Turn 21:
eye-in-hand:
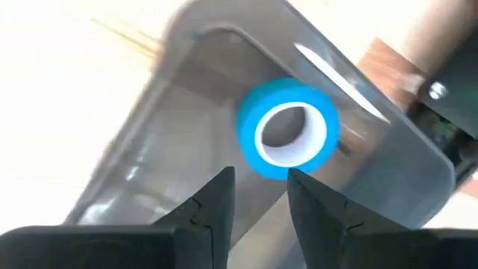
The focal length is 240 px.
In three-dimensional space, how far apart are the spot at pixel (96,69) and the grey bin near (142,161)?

69mm

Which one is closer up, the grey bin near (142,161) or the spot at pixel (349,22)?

the spot at pixel (349,22)

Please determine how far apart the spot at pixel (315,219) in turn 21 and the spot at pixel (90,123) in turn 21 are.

157mm

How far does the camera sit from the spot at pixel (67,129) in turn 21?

165mm

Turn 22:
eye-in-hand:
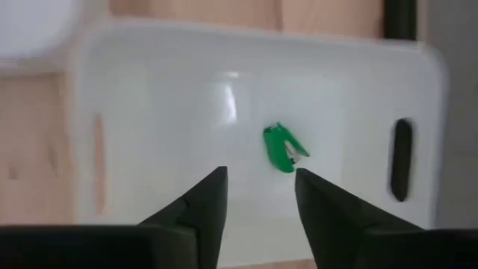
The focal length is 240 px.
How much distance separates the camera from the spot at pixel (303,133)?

213mm

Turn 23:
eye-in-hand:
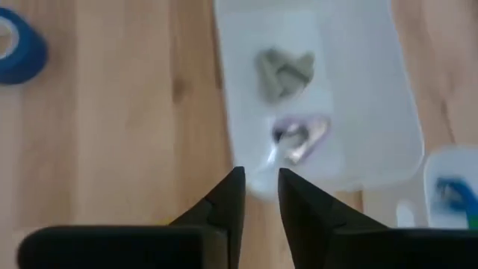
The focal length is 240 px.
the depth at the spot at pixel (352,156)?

247mm

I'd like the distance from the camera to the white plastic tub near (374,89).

263mm

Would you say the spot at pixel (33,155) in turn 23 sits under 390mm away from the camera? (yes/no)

yes

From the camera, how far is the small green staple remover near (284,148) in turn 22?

194mm

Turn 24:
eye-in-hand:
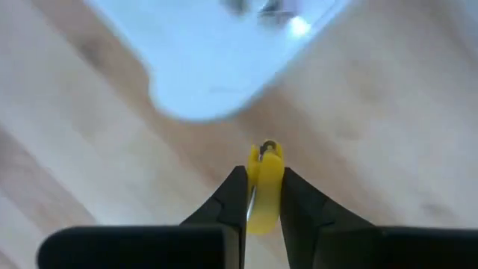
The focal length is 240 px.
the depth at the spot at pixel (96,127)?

181mm

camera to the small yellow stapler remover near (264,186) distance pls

99mm

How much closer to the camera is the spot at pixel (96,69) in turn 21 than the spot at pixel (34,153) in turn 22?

28mm

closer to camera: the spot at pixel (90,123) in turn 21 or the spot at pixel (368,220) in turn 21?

the spot at pixel (368,220) in turn 21

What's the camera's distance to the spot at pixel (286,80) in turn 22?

205mm

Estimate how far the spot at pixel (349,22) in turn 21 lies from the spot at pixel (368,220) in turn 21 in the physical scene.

134mm

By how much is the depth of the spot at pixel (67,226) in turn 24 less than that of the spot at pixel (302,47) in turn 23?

54mm

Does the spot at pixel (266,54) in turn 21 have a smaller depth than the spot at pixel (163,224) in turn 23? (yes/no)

yes

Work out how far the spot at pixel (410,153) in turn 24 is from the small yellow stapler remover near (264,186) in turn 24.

113mm

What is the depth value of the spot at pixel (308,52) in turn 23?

259mm

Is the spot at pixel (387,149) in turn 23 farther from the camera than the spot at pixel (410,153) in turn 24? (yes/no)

yes

